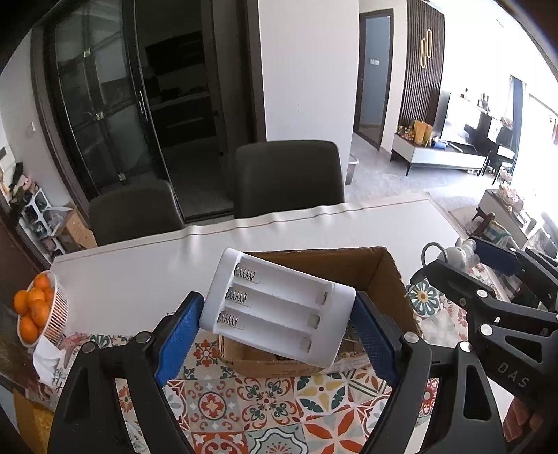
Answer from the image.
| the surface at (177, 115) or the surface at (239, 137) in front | The surface at (239, 137) |
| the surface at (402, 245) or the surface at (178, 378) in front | The surface at (178, 378) |
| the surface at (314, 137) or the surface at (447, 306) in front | The surface at (447, 306) |
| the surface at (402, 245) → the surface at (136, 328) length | 66.6 cm |
